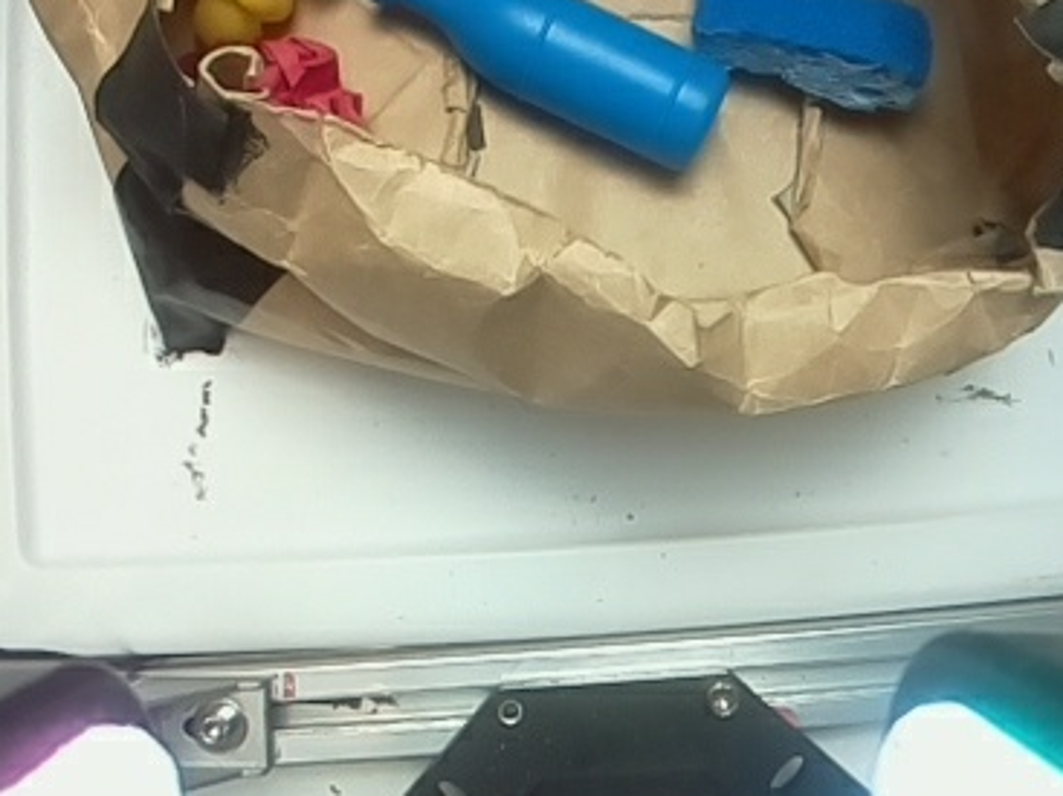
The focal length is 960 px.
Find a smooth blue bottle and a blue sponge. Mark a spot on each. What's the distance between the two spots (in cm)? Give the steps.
Smooth blue bottle: pixel (545, 53), depth: about 28.6 cm
Blue sponge: pixel (812, 24), depth: about 27.9 cm
Offset in the image plane: about 7.9 cm
Depth offset = 28.6 - 27.9 = 0.7 cm
Distance = sqrt(offset in the image plane^2 + depth offset^2) = sqrt(7.9^2 + 0.7^2) = 7.9 cm
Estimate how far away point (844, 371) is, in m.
0.194
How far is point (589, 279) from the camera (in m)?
0.181
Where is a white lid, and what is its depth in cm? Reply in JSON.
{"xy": [627, 502], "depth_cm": 29.5}
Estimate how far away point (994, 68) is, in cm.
26.8
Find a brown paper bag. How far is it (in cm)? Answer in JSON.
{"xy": [569, 302], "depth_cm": 18.4}
